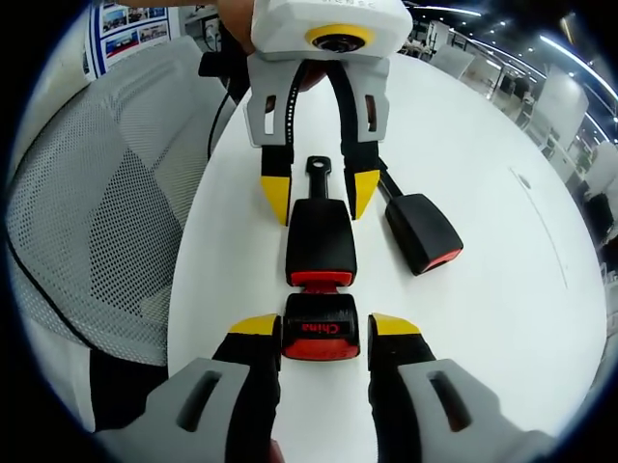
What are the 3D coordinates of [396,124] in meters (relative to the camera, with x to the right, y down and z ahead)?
(0.139, -0.183, 0.297)

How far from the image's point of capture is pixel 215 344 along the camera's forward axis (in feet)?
0.413

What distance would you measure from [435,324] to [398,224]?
9.6 cm

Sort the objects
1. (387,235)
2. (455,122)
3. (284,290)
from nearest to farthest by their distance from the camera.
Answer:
(284,290) < (387,235) < (455,122)

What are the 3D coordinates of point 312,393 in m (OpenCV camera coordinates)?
(-0.002, 0.115, 0.113)

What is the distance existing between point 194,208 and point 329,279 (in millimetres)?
162

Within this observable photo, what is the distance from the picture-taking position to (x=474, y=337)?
5.18 inches

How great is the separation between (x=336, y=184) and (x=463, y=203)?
0.175 metres

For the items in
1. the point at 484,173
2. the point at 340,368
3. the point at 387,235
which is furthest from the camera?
the point at 484,173

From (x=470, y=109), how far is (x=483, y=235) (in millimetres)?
515

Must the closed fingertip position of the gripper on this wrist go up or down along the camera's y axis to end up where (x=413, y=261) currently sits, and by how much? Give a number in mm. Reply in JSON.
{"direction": "up", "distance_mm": 37}

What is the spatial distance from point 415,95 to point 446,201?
373 millimetres

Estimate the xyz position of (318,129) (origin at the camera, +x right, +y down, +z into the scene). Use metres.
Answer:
(0.005, -0.153, 0.281)

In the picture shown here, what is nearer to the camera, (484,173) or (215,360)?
(215,360)

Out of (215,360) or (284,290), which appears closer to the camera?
(215,360)

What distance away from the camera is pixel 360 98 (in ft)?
0.371

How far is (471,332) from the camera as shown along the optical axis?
0.135 meters

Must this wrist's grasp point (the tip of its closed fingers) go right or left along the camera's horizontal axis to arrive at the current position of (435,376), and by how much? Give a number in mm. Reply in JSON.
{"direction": "right", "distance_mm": 40}

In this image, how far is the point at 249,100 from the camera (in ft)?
0.348

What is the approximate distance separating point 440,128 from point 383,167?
0.757ft

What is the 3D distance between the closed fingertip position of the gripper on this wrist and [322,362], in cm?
3.2

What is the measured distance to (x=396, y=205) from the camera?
172mm

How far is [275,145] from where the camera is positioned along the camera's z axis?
0.125m

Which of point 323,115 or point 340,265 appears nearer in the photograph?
point 340,265

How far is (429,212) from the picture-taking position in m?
0.164

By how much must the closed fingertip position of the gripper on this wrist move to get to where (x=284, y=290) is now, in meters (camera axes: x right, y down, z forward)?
(-0.028, -0.015, 0.030)

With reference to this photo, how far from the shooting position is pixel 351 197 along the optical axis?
163 millimetres
